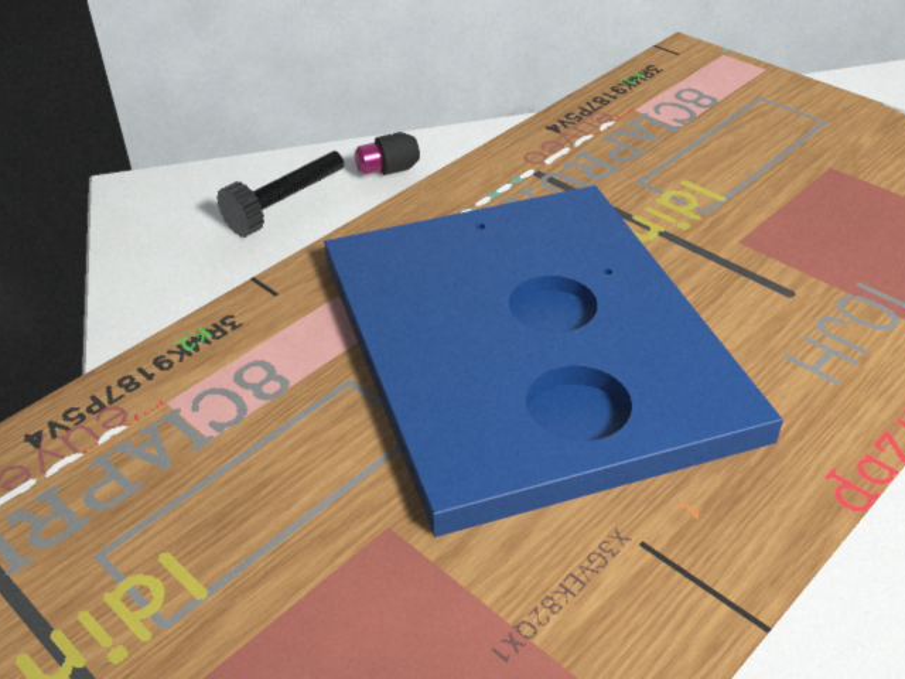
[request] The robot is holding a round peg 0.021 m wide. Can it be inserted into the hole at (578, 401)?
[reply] Yes
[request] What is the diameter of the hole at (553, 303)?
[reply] Approx. 0.042 m
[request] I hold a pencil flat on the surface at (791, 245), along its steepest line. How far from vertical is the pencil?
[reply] Approx. 90 deg
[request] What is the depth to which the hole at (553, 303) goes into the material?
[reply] Approx. 0.009 m
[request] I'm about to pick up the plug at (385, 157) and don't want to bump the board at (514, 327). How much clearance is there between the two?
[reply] Approx. 0.064 m
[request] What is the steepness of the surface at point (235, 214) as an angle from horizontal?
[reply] Approx. 90 deg
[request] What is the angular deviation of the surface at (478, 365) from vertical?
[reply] Approx. 90 deg
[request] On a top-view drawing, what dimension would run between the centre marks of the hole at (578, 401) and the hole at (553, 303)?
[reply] Approx. 0.066 m
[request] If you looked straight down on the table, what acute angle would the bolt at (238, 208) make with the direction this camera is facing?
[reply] Approx. 46 deg
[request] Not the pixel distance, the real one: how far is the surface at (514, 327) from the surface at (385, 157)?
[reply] Approx. 0.163 m
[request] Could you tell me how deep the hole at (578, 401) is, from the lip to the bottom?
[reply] Approx. 0.012 m
